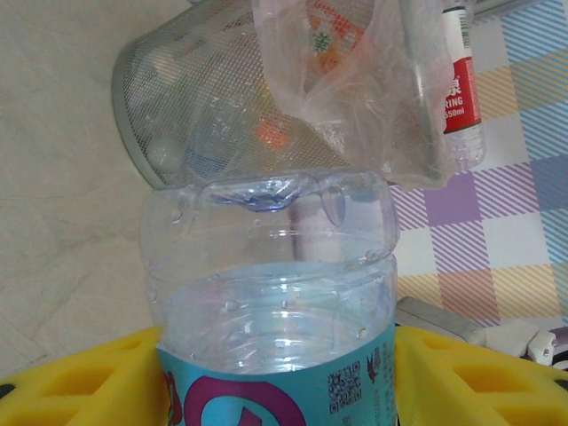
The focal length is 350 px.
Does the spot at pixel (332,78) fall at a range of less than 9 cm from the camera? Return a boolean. false
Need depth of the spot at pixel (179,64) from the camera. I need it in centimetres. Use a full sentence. The distance between the lens and the spot at pixel (179,64) is 31 cm.
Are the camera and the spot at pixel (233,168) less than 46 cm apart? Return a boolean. true
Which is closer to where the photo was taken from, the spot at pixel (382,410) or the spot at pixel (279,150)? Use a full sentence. Of the spot at pixel (382,410) and the spot at pixel (279,150), nearest the camera position is the spot at pixel (382,410).
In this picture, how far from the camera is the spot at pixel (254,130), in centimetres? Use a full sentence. The range from the camera to the spot at pixel (254,130) is 30 cm.
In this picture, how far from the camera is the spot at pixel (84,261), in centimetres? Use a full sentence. As far as I can tell, the spot at pixel (84,261) is 29 cm from the camera.
